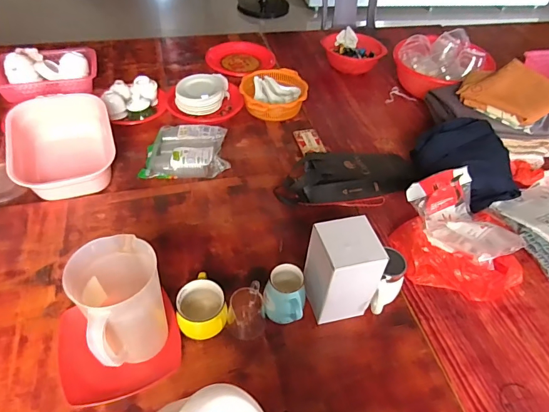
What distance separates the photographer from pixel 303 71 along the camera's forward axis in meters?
1.544

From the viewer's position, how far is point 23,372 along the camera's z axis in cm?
72.3

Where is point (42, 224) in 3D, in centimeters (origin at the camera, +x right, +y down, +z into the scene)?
(-54.8, 4.4, 95.3)

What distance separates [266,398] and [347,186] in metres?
0.551

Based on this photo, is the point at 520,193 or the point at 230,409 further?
the point at 520,193

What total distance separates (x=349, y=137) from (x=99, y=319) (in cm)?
92.5

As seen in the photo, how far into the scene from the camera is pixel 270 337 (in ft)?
2.572

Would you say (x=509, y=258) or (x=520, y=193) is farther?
(x=520, y=193)

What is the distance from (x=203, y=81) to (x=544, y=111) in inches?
39.63

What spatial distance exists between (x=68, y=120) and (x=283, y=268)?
73.1cm

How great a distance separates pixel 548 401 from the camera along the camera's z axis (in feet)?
2.390

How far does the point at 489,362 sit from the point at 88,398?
2.450ft

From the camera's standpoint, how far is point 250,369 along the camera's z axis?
0.748 m

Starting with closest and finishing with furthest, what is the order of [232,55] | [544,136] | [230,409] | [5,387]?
[230,409] < [5,387] < [544,136] < [232,55]

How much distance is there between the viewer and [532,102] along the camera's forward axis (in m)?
1.118

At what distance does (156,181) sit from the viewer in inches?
42.82

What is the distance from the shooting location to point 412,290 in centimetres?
86.2

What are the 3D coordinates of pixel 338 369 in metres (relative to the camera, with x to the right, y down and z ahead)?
(0.122, 0.308, 0.751)

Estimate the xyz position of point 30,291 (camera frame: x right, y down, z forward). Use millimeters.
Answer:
(-503, 177, 834)

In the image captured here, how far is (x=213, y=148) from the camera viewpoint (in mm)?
1085

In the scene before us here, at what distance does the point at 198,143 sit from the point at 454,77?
0.875 meters

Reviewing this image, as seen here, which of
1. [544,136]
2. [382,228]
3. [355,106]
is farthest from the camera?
[355,106]

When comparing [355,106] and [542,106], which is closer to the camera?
[542,106]
